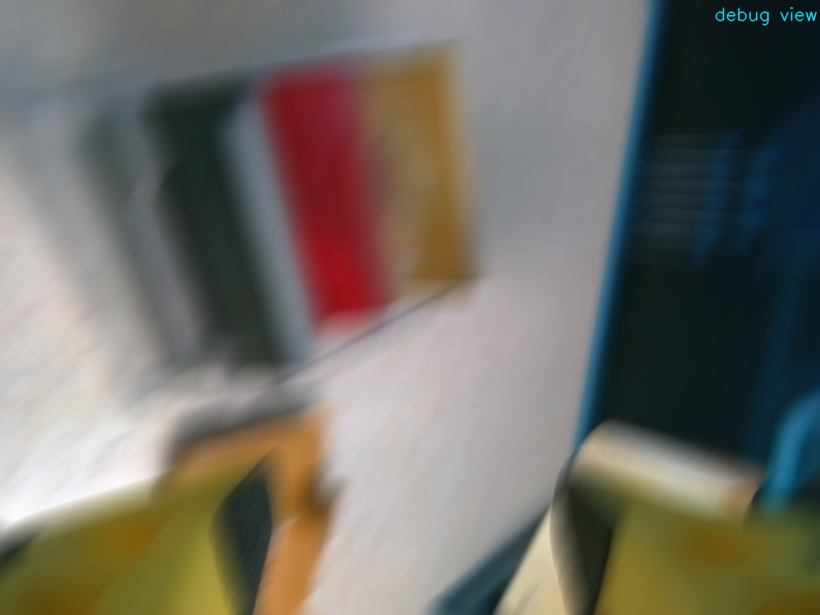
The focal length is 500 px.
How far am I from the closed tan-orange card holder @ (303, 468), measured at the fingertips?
about 16.1 cm

